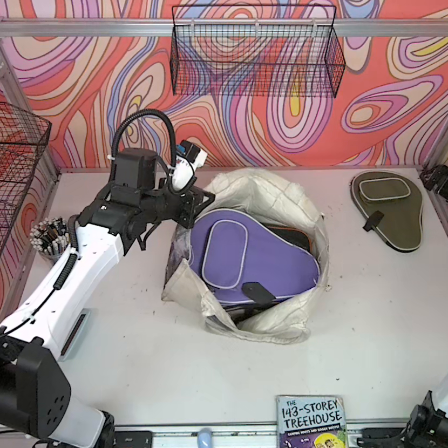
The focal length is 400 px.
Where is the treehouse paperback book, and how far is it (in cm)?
(318, 423), 75.8 cm
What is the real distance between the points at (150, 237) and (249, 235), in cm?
21.9
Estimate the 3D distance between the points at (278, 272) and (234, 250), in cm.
10.0
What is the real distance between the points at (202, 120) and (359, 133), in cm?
46.0
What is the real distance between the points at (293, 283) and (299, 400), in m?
0.232
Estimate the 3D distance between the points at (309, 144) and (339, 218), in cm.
25.0
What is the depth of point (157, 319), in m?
0.915
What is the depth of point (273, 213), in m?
0.842
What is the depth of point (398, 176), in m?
1.194
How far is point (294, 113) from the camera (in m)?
1.124
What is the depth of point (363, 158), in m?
1.246
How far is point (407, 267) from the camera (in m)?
1.025
